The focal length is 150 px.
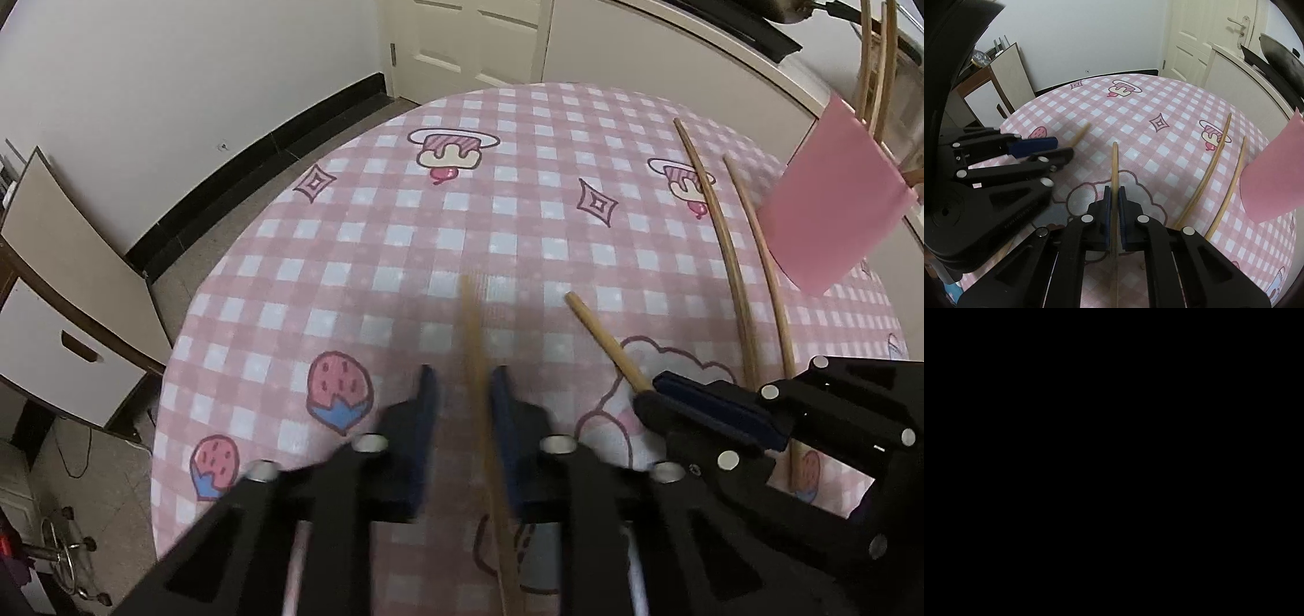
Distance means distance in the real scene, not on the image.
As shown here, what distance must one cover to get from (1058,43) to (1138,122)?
1.32 meters

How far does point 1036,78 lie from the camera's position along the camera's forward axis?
115.5 cm

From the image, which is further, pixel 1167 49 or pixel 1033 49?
pixel 1167 49

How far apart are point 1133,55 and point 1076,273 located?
1610mm

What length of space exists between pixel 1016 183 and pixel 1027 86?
4.475 ft

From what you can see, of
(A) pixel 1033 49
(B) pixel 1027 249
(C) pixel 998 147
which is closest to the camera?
(B) pixel 1027 249

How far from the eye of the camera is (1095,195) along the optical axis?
127 millimetres

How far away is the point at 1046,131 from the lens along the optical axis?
0.560ft

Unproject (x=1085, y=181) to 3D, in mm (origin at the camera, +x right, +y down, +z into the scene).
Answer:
(-25, 25, 135)

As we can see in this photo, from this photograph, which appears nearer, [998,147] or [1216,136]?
[998,147]

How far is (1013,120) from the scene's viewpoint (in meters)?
0.19

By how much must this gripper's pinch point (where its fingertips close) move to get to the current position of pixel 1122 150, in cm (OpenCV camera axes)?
(0.8, -4.1, 2.3)

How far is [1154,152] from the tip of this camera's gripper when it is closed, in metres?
0.06

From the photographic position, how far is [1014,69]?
0.76m

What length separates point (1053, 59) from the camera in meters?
1.06

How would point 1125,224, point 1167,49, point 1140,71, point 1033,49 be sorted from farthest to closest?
point 1140,71 → point 1167,49 → point 1033,49 → point 1125,224

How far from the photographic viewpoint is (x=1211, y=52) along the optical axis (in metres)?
0.30

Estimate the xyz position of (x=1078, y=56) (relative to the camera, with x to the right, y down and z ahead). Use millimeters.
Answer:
(-324, -917, 1118)

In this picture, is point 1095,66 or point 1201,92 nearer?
point 1201,92

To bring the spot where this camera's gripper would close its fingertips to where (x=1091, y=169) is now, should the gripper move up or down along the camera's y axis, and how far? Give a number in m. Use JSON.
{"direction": "up", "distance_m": 0.022}

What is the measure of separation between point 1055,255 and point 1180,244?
0.219 ft

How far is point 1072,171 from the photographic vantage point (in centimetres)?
14.1

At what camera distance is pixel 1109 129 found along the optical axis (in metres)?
0.17

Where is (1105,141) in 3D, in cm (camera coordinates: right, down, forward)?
(-0.8, -1.4, 15.9)

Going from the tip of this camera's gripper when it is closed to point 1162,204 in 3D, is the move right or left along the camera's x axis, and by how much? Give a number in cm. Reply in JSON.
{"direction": "right", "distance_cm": 4.3}

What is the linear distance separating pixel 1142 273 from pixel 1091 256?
0.04 metres

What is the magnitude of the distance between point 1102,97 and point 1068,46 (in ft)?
4.11
